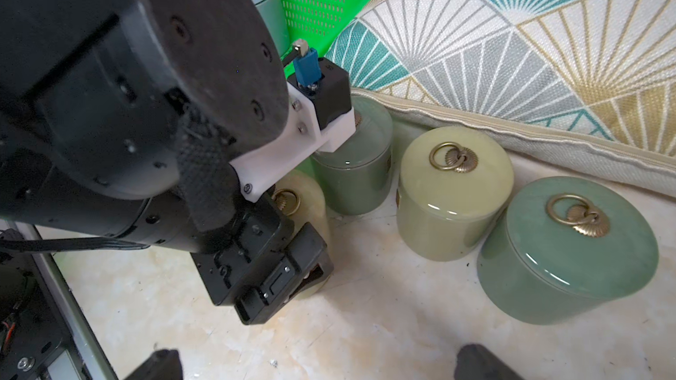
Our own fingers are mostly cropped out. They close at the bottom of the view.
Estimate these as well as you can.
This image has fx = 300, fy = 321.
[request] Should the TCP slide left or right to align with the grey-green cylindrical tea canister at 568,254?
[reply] The answer is right.
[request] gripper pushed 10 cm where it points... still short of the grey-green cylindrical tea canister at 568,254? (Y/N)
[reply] N
